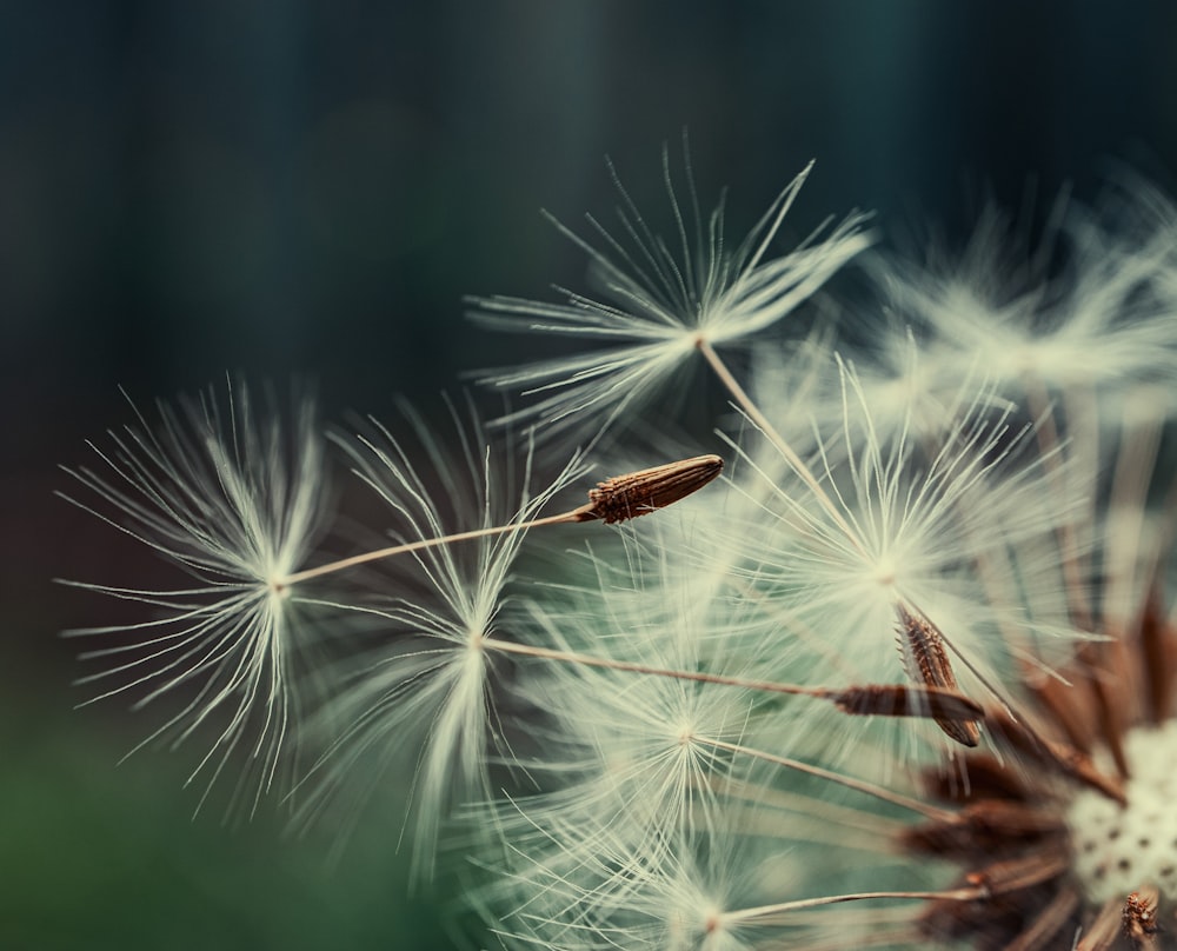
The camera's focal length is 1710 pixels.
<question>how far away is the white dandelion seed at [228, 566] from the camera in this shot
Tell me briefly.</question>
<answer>5 centimeters, roughly.</answer>
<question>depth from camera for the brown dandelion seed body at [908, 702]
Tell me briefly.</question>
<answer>Depth: 4 centimeters.</answer>
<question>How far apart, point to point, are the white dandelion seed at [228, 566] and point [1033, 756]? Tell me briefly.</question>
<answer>Best guess: 2 centimeters.</answer>
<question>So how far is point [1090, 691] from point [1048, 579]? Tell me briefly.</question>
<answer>About 1 centimeter.</answer>
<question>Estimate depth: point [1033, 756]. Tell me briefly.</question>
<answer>4 centimeters from the camera.</answer>
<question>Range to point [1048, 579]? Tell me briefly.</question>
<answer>That's 6 centimeters.</answer>
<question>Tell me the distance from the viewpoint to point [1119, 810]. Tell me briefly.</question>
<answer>The depth is 4 centimeters.</answer>
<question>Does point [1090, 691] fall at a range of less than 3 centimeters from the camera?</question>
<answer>no</answer>
